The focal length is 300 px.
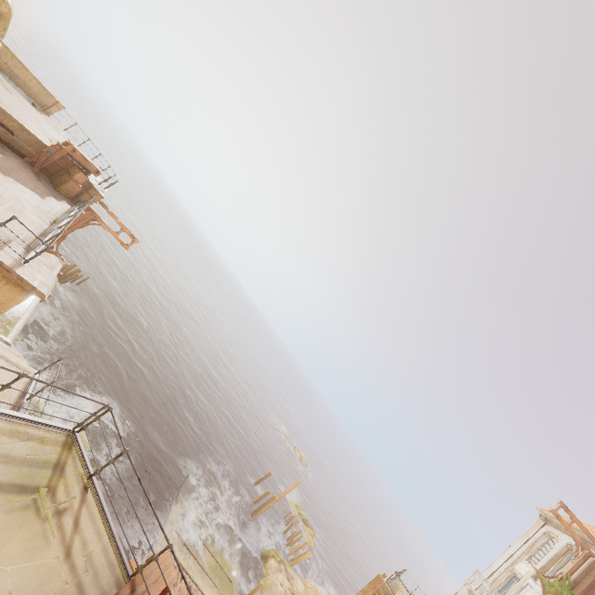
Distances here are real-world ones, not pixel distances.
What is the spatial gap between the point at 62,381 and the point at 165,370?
16.1 m

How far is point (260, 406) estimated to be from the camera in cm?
6706

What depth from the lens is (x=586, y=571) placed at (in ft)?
60.6

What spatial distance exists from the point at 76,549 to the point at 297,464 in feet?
205

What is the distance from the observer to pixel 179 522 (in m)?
19.0

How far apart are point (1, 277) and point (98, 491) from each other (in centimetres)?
615

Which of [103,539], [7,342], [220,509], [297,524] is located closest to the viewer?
[103,539]

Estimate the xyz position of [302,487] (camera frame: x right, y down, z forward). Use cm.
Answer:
(94, 3489, 5459)

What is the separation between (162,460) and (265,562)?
12.4m

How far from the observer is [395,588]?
22719 mm

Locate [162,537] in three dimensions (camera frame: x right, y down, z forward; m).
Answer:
(-7.64, 13.57, 16.80)

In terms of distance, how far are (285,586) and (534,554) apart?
18611 mm

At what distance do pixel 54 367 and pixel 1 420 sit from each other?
15945 millimetres

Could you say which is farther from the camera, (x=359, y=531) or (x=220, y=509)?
(x=359, y=531)

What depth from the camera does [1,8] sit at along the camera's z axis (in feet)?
45.9

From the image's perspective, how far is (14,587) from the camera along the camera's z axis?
4473 mm

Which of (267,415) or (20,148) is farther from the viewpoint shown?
(267,415)

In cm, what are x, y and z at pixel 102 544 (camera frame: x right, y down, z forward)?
(-399, 505, 609)

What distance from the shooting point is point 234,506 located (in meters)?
27.4

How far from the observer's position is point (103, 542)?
6.13m

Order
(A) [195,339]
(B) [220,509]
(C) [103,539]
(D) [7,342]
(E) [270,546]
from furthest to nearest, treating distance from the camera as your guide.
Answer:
(A) [195,339] → (E) [270,546] → (B) [220,509] → (D) [7,342] → (C) [103,539]

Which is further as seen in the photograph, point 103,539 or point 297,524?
point 297,524

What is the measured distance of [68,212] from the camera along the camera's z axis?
14258 millimetres
